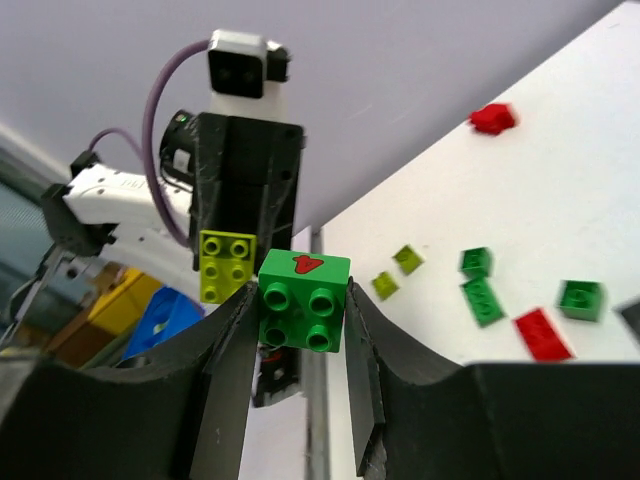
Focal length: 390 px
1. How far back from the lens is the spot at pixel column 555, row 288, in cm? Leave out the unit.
42.0
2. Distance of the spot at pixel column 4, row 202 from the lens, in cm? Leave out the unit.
328.6
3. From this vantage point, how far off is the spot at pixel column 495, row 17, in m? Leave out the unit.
0.674
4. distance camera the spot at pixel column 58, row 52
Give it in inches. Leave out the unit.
27.3
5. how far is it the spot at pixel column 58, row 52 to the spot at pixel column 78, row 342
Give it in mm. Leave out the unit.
4039
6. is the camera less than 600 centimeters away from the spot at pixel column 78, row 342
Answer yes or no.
Yes
